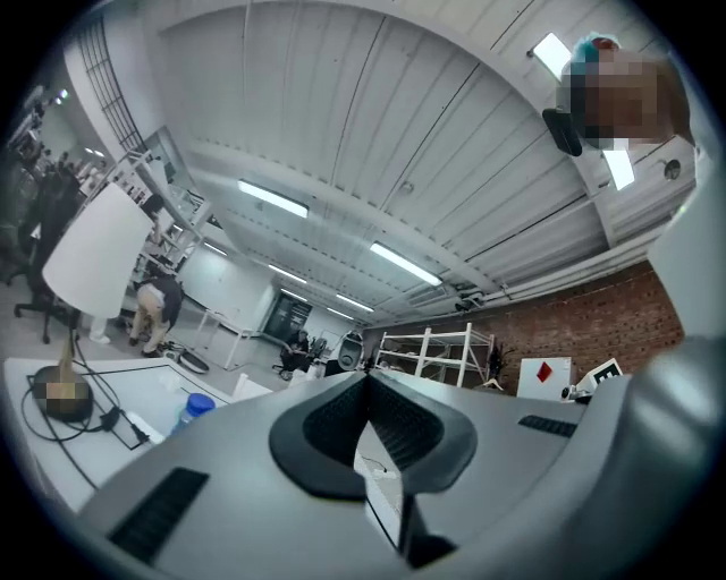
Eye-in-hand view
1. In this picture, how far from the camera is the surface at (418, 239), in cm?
227.7 centimeters
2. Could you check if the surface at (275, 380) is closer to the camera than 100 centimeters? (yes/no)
No
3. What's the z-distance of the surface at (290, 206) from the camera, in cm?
208.7 centimeters
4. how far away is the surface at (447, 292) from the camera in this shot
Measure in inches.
118.8 inches
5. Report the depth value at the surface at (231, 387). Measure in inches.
70.9 inches
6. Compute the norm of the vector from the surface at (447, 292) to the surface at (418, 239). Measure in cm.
133.9 centimeters
